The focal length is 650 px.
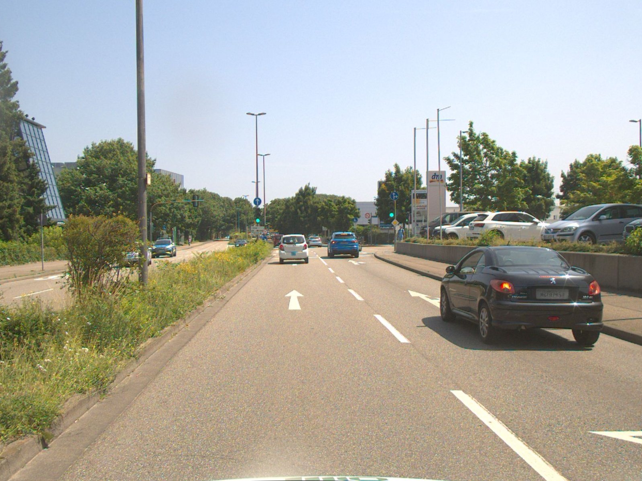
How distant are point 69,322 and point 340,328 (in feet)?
15.7

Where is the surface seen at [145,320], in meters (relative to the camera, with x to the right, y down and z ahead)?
(-2.21, 0.96, 8.11)

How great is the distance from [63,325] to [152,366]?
1182 millimetres

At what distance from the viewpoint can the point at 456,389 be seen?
670cm

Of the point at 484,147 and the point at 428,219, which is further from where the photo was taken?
the point at 484,147

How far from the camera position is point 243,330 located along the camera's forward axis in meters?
10.5

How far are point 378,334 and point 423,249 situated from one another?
88.8 feet

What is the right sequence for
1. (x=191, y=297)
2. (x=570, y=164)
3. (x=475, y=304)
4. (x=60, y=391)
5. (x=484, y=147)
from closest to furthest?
(x=60, y=391)
(x=475, y=304)
(x=191, y=297)
(x=484, y=147)
(x=570, y=164)

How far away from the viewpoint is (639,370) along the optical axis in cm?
774

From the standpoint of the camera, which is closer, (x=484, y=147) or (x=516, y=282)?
(x=516, y=282)

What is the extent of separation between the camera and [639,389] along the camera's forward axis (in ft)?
22.1

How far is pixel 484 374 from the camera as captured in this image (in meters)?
7.41

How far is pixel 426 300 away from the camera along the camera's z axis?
1555 centimetres

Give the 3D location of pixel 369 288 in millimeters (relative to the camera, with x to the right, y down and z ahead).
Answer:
(1414, 1330, 18873)

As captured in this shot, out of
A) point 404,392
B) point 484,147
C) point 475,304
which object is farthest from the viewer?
point 484,147

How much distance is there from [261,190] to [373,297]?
33.3 m

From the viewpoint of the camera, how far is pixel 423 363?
25.8 ft

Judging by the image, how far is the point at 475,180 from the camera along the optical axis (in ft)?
174

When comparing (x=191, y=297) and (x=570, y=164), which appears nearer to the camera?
(x=191, y=297)

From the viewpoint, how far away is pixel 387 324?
443 inches

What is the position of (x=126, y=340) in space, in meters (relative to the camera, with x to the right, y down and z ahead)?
(-2.22, 1.09, 7.32)

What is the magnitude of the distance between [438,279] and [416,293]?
617cm

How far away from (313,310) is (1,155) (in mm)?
43691
